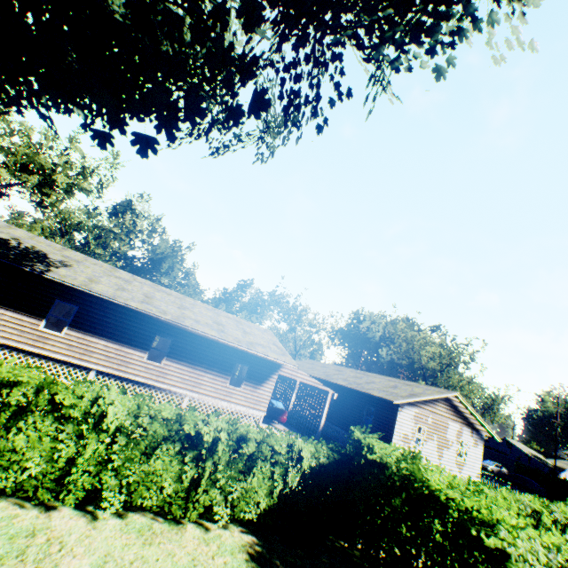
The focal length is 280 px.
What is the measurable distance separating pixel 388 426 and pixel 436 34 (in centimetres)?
2134

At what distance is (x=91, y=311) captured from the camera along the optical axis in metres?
14.9

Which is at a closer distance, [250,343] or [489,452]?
[250,343]

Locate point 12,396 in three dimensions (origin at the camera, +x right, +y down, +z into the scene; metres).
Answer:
(-5.01, 2.07, 5.25)

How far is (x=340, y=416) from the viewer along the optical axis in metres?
24.4

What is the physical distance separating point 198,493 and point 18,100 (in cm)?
1055

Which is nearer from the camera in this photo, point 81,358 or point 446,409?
point 81,358

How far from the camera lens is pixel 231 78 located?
7.33 m

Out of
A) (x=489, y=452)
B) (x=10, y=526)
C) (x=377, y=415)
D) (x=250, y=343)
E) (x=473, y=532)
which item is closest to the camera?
(x=473, y=532)

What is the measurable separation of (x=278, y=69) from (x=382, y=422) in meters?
21.8

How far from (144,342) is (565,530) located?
22.7 metres

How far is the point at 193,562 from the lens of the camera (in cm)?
550

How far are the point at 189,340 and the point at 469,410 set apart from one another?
875 inches

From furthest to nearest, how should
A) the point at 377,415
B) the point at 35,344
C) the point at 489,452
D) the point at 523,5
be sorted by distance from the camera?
the point at 489,452 → the point at 377,415 → the point at 35,344 → the point at 523,5

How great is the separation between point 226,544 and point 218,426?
2.41 metres

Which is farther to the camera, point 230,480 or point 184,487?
point 230,480

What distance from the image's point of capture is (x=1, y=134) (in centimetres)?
2262

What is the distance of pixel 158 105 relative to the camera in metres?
7.12

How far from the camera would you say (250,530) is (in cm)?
718

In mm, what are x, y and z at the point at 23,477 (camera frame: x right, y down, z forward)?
(-4797, 3555, 5230)

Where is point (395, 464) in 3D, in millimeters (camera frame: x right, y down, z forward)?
(2767, 4486, 7055)

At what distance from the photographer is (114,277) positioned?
17703 mm

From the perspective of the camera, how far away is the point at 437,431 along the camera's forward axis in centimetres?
2136
